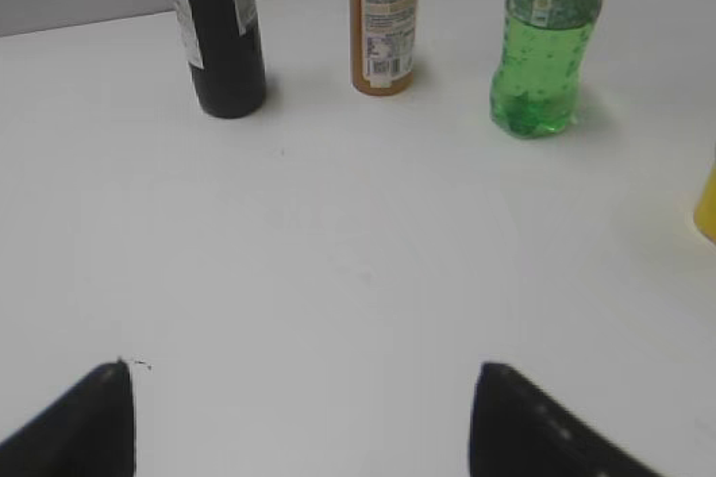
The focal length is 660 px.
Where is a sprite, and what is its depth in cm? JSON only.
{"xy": [547, 31], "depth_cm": 40.6}
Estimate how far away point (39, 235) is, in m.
0.484
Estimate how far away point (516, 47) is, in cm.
43.2
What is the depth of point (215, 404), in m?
0.385
